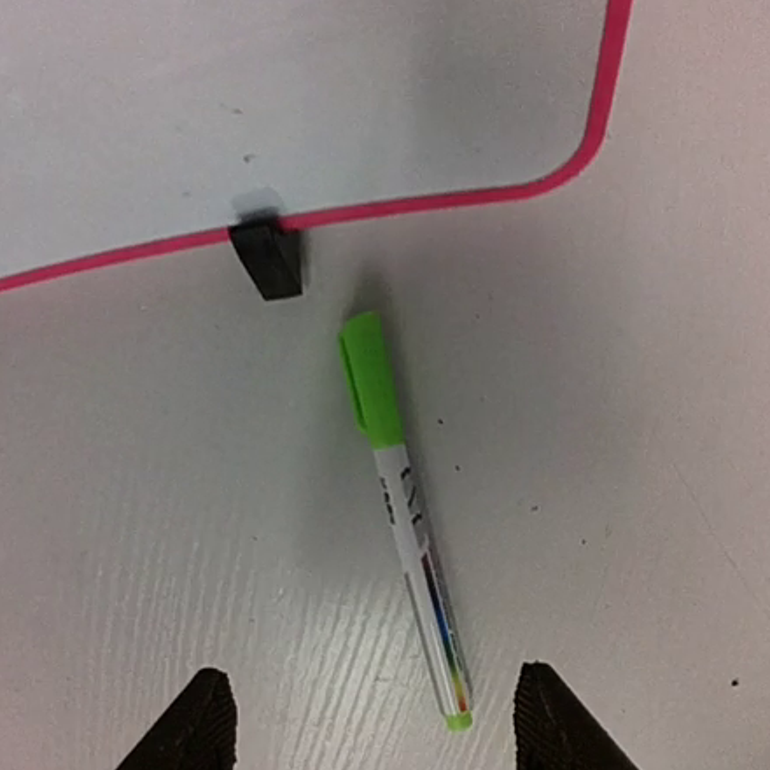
Operator: How far do I shift left or right to line up with the black clip at pixel x=270, y=252? Round it. Don't use digits.
Robot: three centimetres to the left
Operator: To line the hand up with the whiteboard at pixel x=35, y=125, how far left or right, and how far up or down? Round it. Don't use digits.
Robot: nine centimetres to the left / nine centimetres up
Operator: aim check on the green marker cap at pixel x=366, y=363, tolerance 2 centimetres
Answer yes or no.
Robot: yes
Operator: What vertical offset, in the gripper frame, lies between the black clip at pixel x=270, y=252 and the gripper's approach axis? Round it. Don't use digits.
Robot: five centimetres up
